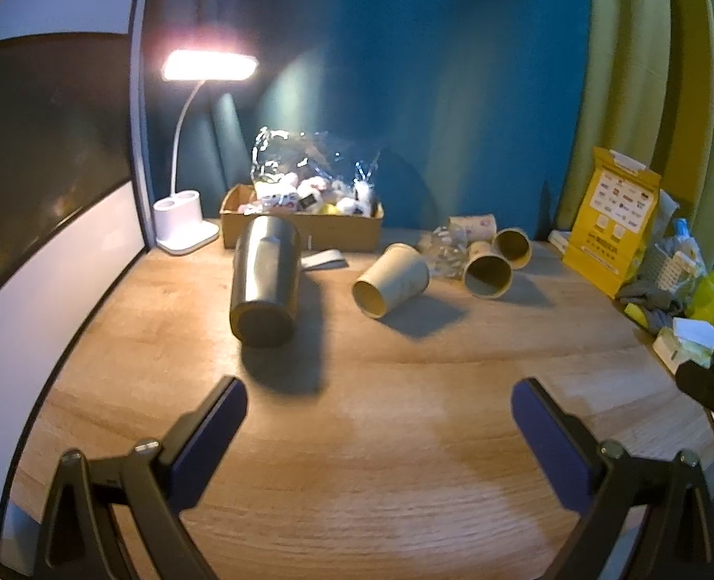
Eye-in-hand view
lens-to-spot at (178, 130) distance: 408 millimeters
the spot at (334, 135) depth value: 498 millimeters
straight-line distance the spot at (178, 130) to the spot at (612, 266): 790 millimeters
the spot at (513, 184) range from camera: 572 millimeters
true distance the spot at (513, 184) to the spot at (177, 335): 640 millimeters
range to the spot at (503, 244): 534 millimeters
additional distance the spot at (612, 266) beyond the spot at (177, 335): 128 millimeters
